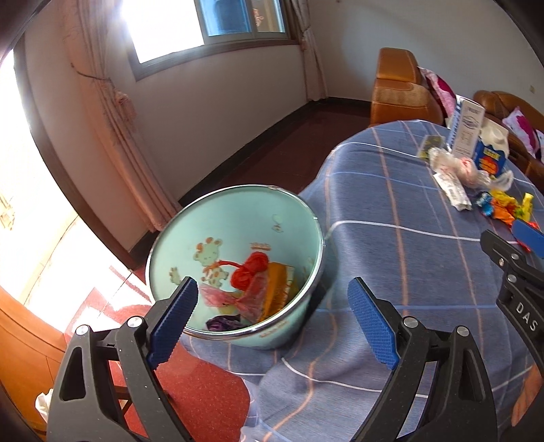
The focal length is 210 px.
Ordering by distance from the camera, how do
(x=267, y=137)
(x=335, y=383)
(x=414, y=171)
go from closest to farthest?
(x=335, y=383)
(x=414, y=171)
(x=267, y=137)

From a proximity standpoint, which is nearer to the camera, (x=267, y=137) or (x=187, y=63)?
(x=187, y=63)

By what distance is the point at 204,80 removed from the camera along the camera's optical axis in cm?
102.4

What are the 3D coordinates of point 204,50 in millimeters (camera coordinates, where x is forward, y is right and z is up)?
(911, -420, 1068)

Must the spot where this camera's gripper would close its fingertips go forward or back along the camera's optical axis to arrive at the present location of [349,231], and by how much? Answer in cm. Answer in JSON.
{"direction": "forward", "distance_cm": 7.9}

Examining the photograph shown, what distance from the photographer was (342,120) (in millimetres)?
1997

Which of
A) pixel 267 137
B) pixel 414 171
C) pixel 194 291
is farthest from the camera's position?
pixel 267 137

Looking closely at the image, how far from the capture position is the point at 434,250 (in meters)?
0.174

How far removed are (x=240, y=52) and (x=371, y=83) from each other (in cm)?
164.2

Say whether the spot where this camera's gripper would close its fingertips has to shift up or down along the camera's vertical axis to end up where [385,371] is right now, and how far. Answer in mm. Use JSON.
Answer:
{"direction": "down", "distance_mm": 91}

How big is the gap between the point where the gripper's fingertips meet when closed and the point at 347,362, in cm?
11.3

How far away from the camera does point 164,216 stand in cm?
97.7

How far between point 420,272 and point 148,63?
1.269 metres

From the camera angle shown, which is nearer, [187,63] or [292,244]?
[292,244]

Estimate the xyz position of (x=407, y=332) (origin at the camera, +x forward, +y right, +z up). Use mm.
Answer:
(60, 52, -42)

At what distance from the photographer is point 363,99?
6.837 ft

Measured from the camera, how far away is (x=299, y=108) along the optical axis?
2084mm

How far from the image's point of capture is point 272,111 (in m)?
1.716

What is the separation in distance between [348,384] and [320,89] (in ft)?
8.703

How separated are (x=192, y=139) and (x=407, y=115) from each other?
1.238 meters

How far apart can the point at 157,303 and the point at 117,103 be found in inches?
36.17

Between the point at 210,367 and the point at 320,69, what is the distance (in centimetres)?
276.9

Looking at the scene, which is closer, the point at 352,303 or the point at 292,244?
the point at 352,303

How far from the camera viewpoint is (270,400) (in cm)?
19.3

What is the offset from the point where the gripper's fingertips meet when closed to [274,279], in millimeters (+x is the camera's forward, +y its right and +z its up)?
(214, 3, -60)

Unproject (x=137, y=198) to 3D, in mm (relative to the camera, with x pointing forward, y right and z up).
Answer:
(845, -642, 118)

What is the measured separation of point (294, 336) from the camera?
12.67 inches
